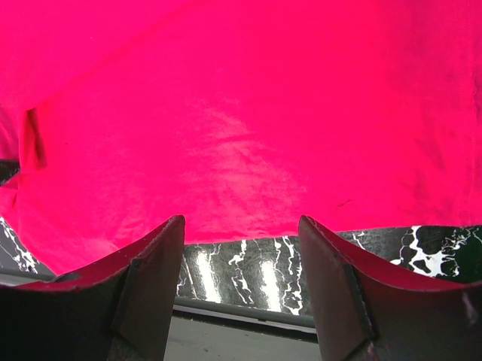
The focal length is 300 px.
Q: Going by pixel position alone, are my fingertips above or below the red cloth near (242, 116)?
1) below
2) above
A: 1
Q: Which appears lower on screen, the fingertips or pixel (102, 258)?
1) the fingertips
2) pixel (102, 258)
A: 2
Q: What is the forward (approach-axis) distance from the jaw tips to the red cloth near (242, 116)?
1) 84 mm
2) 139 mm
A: 2
